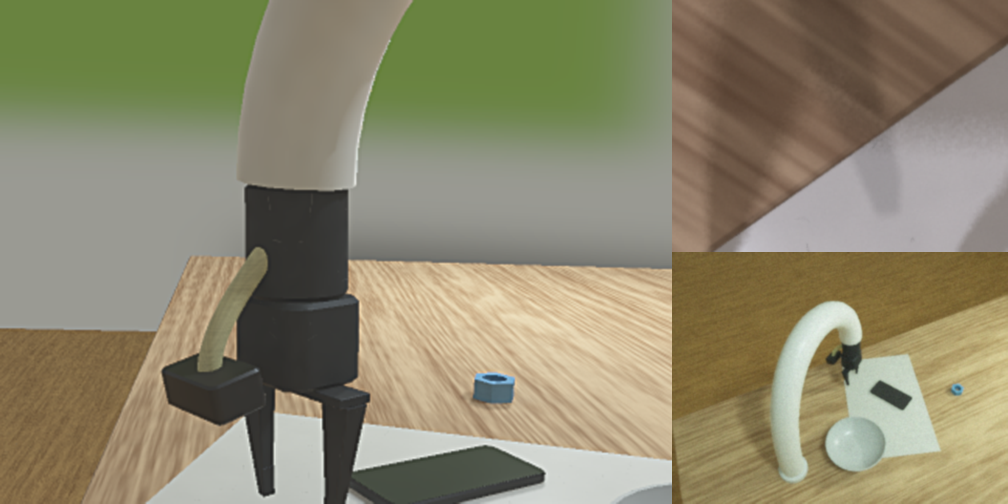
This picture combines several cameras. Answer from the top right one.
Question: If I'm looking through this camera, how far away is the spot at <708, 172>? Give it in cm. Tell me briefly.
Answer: I'd say 10.2 cm.

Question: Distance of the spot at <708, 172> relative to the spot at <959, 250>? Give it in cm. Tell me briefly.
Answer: approx 7.0 cm

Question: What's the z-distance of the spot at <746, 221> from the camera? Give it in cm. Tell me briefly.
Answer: Looks like 10.5 cm.

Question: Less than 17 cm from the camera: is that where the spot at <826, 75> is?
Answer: Yep.

